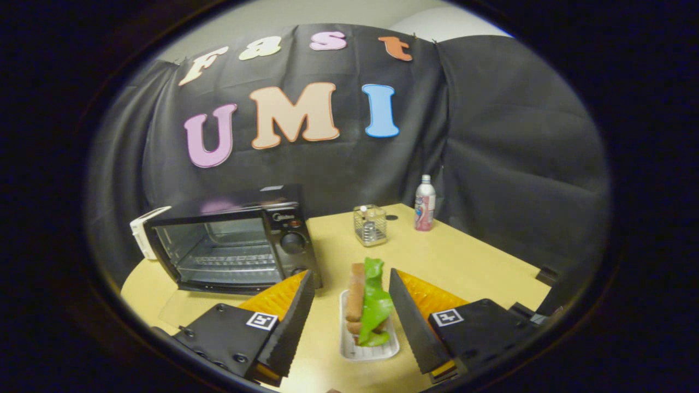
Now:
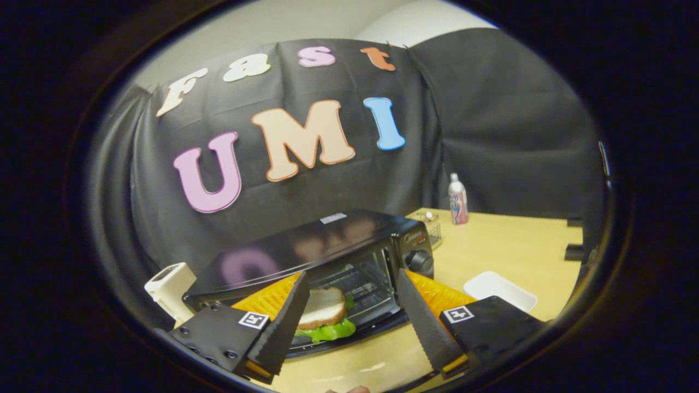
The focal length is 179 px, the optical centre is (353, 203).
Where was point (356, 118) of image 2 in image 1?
[350, 102]
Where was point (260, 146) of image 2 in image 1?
[253, 117]
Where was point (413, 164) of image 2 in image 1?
[401, 157]
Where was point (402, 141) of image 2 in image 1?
[395, 131]
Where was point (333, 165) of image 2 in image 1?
[315, 143]
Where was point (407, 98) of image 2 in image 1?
[415, 90]
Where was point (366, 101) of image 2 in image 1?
[364, 87]
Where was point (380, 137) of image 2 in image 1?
[370, 123]
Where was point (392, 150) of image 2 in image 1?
[382, 138]
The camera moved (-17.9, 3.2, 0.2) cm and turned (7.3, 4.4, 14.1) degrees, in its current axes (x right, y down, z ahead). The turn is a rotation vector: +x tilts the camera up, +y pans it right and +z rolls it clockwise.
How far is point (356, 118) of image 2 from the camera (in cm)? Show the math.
In image 1: (350, 102)
Lens distortion: too large to triangulate
Estimated depth ≈ 68.2 cm
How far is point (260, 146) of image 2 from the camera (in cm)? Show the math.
In image 1: (253, 117)
Lens distortion: too large to triangulate
Estimated depth ≈ 56.0 cm
